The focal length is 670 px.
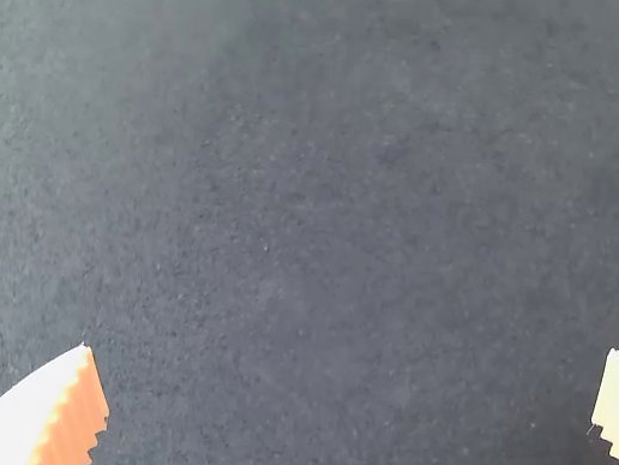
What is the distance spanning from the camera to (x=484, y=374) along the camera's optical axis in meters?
0.313

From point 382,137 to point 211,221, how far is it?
4.21 inches

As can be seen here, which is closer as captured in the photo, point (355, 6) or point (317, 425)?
point (317, 425)

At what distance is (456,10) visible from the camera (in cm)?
41.2

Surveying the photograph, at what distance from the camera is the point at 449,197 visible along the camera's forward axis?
354mm

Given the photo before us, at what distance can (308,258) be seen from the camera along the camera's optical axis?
0.345 metres

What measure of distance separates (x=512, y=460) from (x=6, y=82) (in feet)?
1.339

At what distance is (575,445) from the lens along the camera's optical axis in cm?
29.3

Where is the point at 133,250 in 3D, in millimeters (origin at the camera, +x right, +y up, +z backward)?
(-97, -9, -354)

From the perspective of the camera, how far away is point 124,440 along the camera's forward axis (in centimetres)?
31.1

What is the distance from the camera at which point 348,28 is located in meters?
0.410

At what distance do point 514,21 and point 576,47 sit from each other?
4.6 cm

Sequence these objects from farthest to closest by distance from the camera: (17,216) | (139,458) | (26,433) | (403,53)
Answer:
(403,53), (17,216), (139,458), (26,433)

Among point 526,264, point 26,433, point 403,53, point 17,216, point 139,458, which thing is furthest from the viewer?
point 403,53

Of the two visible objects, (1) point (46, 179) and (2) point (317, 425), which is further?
(1) point (46, 179)

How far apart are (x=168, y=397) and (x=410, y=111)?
21.0cm

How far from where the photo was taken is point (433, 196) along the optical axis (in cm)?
35.5

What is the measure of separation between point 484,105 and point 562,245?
0.322 ft

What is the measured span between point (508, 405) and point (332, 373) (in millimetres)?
88

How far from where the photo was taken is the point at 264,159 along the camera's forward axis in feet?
1.221

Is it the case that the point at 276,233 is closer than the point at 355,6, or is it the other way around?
the point at 276,233

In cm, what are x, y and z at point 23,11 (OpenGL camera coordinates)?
(-23.2, 17.8, -44.9)

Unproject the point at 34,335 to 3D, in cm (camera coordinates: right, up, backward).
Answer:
(-15.6, -5.6, -33.7)
